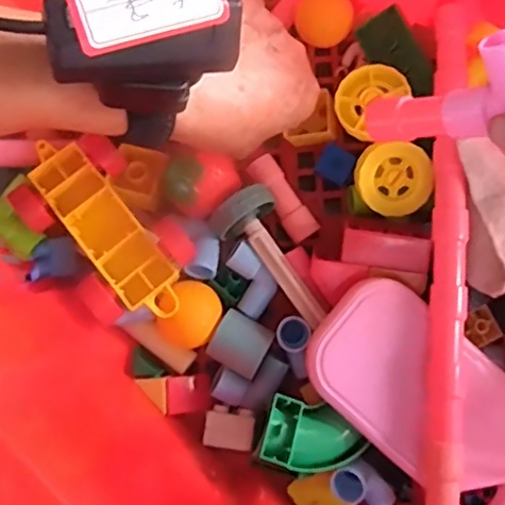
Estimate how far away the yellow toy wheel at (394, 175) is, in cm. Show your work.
Opposite edges: (354, 179), (433, 179)
Actual span ≈ 4.7 cm
Span in the image = 433 - 354 = 79 px
Focal length ≈ 640 px
Depth = focal length * actual span / span in the image = 640 * 4.7 / 79 = 38.1 cm
